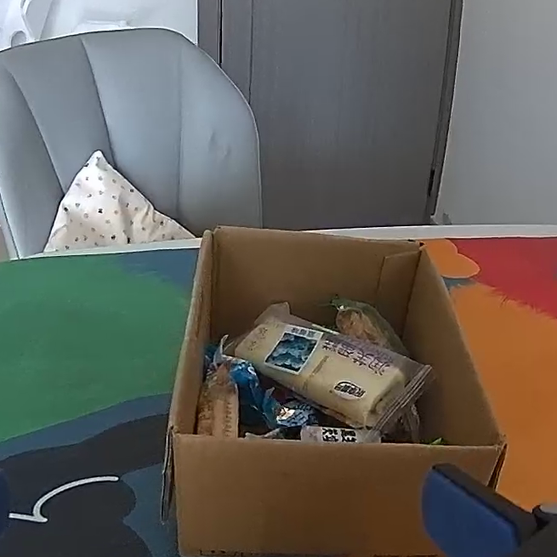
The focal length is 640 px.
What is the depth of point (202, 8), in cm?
175.2
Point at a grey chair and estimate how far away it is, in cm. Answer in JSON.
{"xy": [133, 133], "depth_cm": 98.7}
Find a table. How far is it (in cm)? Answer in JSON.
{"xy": [56, 345], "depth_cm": 48.8}
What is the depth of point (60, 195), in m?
0.902
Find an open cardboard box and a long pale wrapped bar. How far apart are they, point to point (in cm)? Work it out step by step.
Open cardboard box: at (337, 507), depth ~ 28.1 cm
Long pale wrapped bar: at (324, 369), depth ~ 36.8 cm
Difference across the image ~ 5.8 cm
Depth difference = 36.8 - 28.1 = 8.7 cm
Total distance = sqrt(difference across the image**2 + depth difference**2) = sqrt(5.8**2 + 8.7**2) = 10.5 cm
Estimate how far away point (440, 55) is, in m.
1.904
